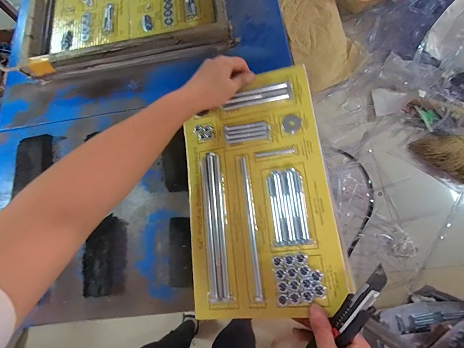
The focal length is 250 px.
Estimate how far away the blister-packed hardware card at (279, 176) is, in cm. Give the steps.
Edges: (261, 73), (274, 318)
Real size: about 39.7 cm
Apparent size = sqrt((274 - 261)^2 + (318 - 73)^2) = 245 px
Distance = focal length * real size / apparent size = 250 * 39.7 / 245 = 40.5 cm
